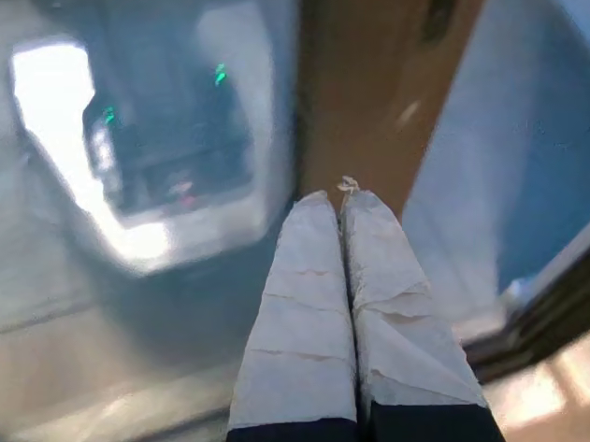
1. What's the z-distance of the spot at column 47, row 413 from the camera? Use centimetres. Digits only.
118.9
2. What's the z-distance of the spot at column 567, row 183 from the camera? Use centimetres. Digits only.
151.5
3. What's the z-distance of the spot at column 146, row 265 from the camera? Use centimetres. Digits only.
135.3
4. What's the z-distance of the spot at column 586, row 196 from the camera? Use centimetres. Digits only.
150.1
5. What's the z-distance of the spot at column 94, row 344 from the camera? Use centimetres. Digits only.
127.4
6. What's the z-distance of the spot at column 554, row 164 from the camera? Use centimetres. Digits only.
153.8
